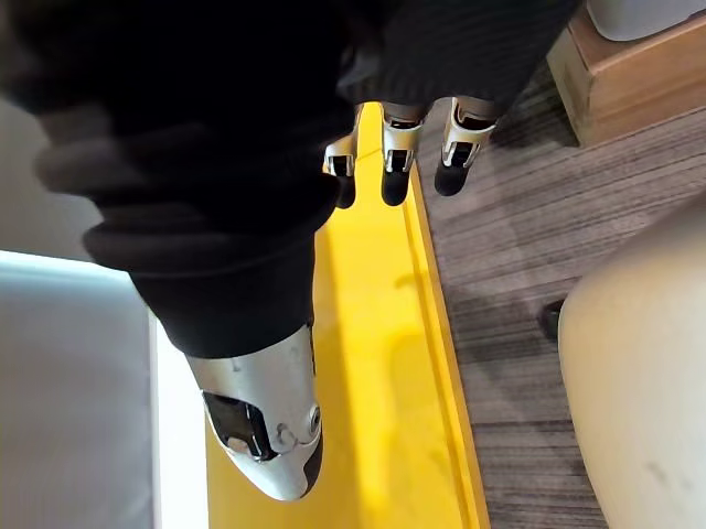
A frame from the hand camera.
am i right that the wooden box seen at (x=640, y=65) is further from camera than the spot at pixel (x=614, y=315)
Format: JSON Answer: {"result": true}
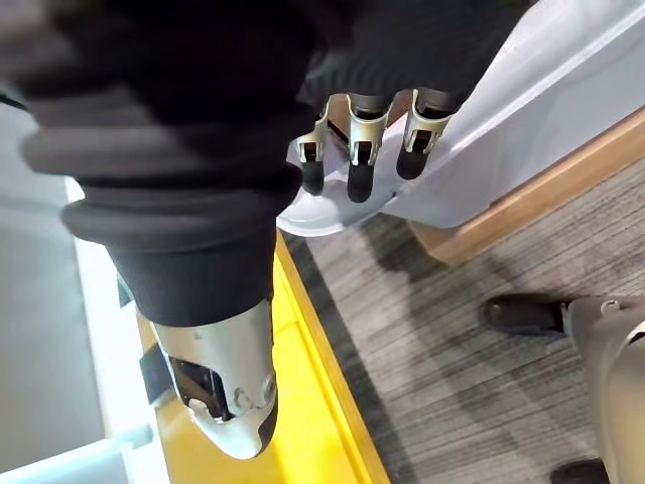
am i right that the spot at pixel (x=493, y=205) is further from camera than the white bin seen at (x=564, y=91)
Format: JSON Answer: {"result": true}
